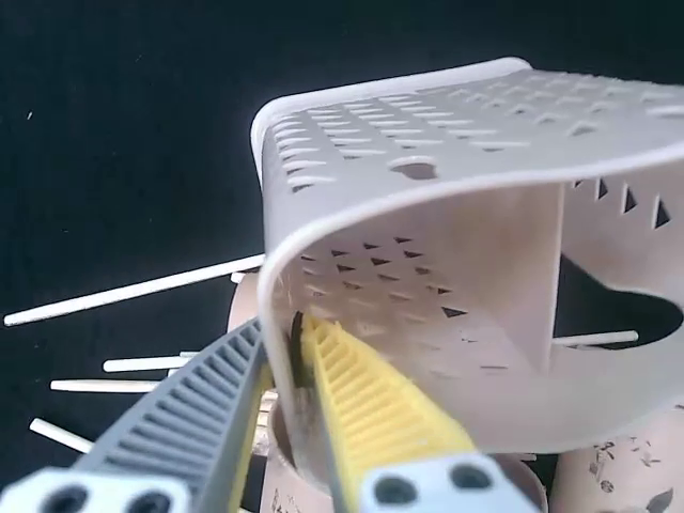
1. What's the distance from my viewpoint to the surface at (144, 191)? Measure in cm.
26cm
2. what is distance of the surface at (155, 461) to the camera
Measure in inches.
3in
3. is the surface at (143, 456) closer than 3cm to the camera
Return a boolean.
false
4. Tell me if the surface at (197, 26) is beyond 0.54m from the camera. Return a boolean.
false
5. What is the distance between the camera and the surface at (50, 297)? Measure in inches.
10in
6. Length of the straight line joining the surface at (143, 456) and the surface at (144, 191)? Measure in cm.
22cm
